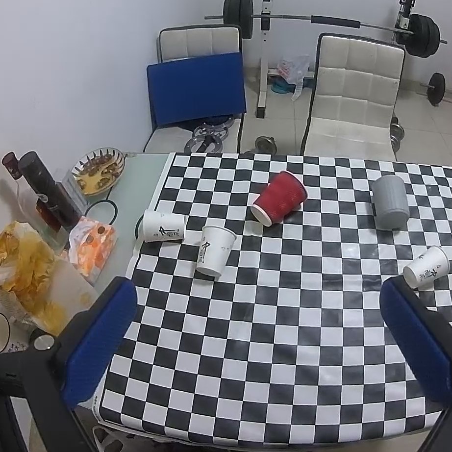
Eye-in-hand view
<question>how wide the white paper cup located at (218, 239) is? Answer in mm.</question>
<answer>62 mm</answer>
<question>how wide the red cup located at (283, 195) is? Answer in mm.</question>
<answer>76 mm</answer>
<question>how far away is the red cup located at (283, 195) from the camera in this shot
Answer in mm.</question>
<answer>671 mm</answer>
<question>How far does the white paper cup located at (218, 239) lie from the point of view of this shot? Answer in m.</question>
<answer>0.606 m</answer>
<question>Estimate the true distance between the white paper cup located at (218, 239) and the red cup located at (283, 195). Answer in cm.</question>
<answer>17.7 cm</answer>
